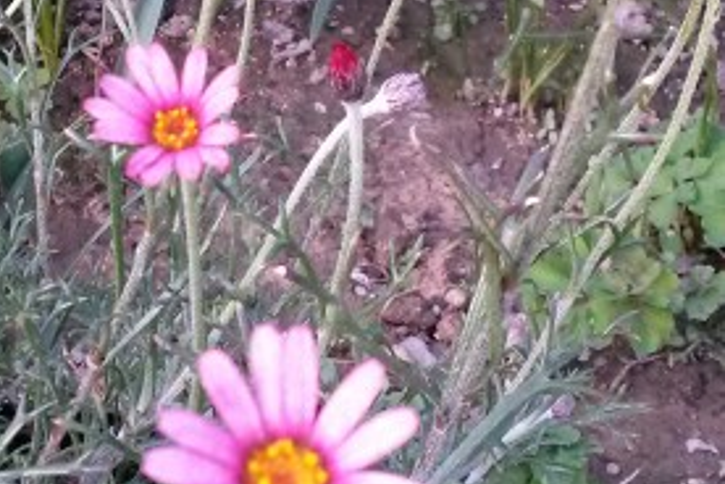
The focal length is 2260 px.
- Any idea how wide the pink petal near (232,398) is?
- Looks like 7 mm.
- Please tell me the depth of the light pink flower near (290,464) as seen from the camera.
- The depth is 421 mm.
